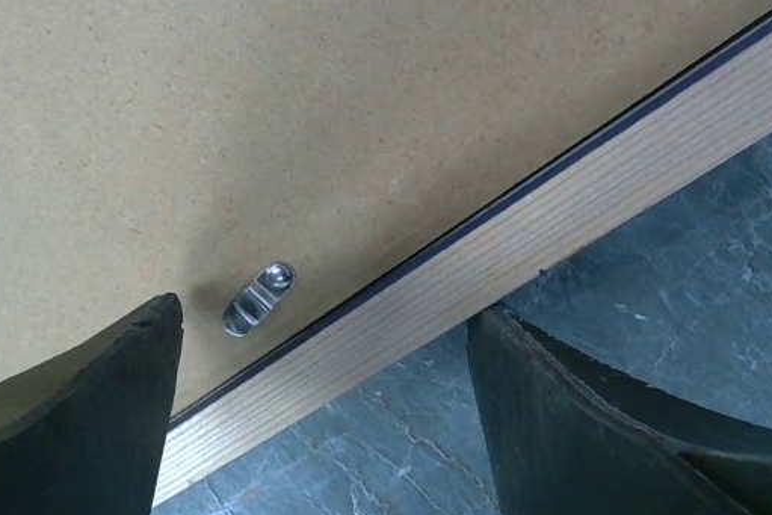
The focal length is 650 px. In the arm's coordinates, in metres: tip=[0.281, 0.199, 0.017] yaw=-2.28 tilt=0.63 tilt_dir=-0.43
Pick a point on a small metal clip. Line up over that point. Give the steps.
Small metal clip: at (271, 286)
Where the gripper would land: (323, 305)
Gap right in the image: about -0.013 m
Gap up in the image: about 0.002 m
Image right, in the arm's axes = (cos(yaw), sin(yaw)) = (cos(-2.28), sin(-2.28)) = (-0.651, -0.759)
Image up, in the arm's axes = (-sin(yaw), cos(yaw)) = (0.759, -0.651)
Move = gap right * image right + gap up * image up = -0.013 * (-0.651, -0.759) + 0.002 * (0.759, -0.651) = (0.010, 0.009) m
Target = tip + move = (0.281, 0.199) + (0.010, 0.009) = (0.291, 0.208) m
Length of the move = sqrt(0.010^2 + 0.009^2) = 0.013 m
Already lined up (within 0.02 m)? 0.013 < 0.02, so yes
